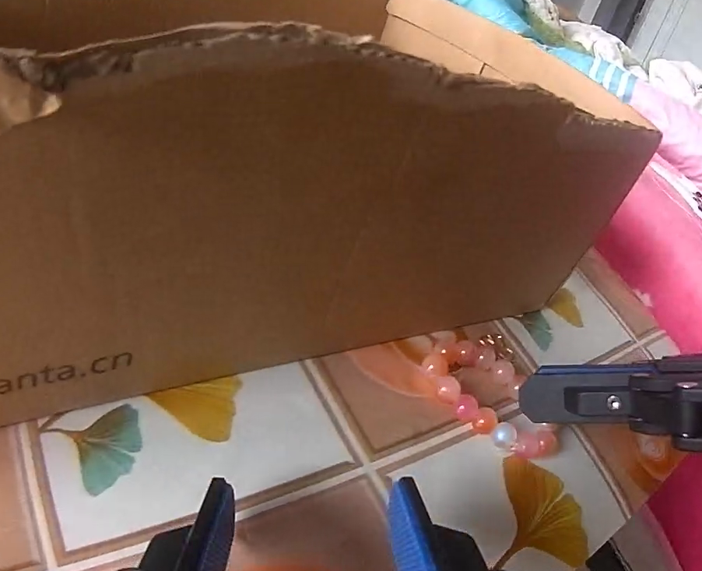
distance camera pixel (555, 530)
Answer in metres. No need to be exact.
0.14 m
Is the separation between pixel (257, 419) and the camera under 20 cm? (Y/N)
Y
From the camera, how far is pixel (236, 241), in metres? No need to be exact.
0.11 m
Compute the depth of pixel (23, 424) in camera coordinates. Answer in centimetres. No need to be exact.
11 cm
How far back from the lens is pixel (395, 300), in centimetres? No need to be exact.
16 cm
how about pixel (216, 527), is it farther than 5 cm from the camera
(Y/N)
Y
